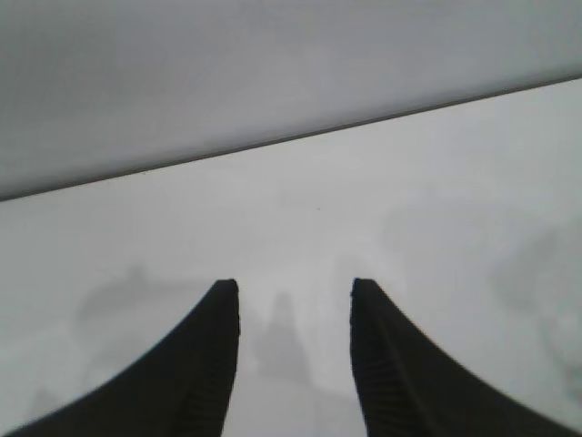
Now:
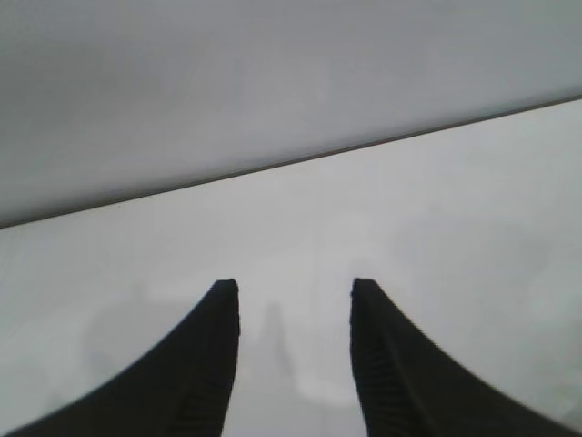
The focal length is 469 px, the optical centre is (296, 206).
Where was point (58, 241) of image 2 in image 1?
[44, 219]
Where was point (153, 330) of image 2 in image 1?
[144, 317]
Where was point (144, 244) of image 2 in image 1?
[136, 224]
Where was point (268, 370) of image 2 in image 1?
[269, 363]
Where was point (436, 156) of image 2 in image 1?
[455, 136]
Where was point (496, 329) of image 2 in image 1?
[516, 324]
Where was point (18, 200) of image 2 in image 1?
out of view
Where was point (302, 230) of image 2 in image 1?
[308, 213]
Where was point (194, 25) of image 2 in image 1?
out of view
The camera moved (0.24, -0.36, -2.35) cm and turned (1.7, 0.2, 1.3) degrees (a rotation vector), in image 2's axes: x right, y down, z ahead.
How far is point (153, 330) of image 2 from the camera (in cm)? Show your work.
In image 1: (144, 317)
Lens distortion: small
Without the rotation = (144, 317) rotated by (-1.7, -0.2, -1.3) degrees = (144, 335)
Parallax in x = 144 - 153 = -9 px, too small to triangulate
Depth by eye ≈ 27.3 cm
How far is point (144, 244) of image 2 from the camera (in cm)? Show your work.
In image 1: (136, 224)
Lens distortion: small
Without the rotation = (136, 224) rotated by (-1.7, -0.2, -1.3) degrees = (135, 242)
Parallax in x = 135 - 144 = -9 px, too small to triangulate
Depth by eye ≈ 29.0 cm
